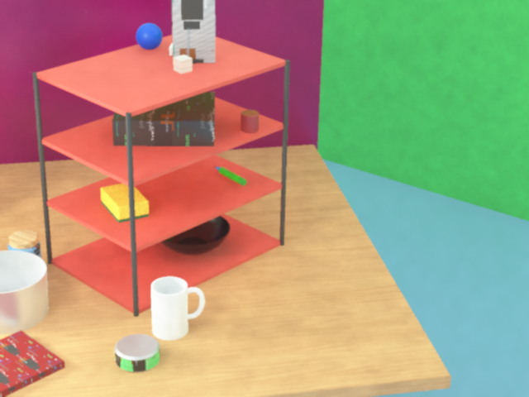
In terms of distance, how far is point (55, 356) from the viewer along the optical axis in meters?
2.06

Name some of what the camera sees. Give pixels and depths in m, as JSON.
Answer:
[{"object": "ball", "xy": [149, 36], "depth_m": 2.314}, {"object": "cube", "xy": [183, 64], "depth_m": 2.215}]

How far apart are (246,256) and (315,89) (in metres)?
0.69

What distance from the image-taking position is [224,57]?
231.6 centimetres

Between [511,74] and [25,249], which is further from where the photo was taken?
[511,74]

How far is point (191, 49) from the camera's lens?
226.3 centimetres

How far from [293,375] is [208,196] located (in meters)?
0.50

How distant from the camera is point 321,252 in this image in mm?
2470

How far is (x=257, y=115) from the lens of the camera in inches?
90.90

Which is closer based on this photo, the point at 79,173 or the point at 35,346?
the point at 35,346

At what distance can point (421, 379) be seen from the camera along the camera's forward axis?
80.52 inches

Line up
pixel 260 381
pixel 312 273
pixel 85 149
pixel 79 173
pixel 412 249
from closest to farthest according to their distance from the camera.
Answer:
1. pixel 260 381
2. pixel 85 149
3. pixel 312 273
4. pixel 79 173
5. pixel 412 249

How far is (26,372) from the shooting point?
2.01 meters

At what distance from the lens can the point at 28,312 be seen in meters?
2.15

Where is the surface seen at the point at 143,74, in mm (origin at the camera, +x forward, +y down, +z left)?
(2216, -252, 245)

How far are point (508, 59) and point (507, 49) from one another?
37 mm

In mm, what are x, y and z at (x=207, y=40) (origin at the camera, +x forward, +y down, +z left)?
(2258, -327, 119)

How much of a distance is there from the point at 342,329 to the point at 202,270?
0.36m
